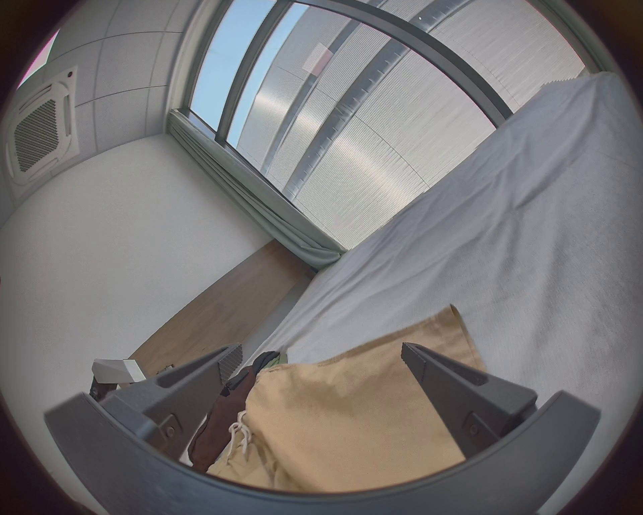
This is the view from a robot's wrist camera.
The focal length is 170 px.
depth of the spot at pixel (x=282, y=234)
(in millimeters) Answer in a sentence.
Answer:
The range from the camera to the spot at pixel (x=282, y=234) is 1310 millimeters.
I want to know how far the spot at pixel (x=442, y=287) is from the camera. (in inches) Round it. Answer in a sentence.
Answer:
The camera sees the spot at pixel (x=442, y=287) at a depth of 9 inches.
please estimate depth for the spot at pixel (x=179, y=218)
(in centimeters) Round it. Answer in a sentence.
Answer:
The spot at pixel (x=179, y=218) is at a depth of 108 centimeters.
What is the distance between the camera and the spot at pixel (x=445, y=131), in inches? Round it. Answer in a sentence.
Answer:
The distance between the lens and the spot at pixel (x=445, y=131) is 27 inches.
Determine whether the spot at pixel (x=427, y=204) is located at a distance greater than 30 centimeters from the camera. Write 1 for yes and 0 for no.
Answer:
1
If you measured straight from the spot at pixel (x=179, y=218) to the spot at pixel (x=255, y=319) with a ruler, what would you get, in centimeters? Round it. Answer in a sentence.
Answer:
The distance of the spot at pixel (x=179, y=218) from the spot at pixel (x=255, y=319) is about 96 centimeters.
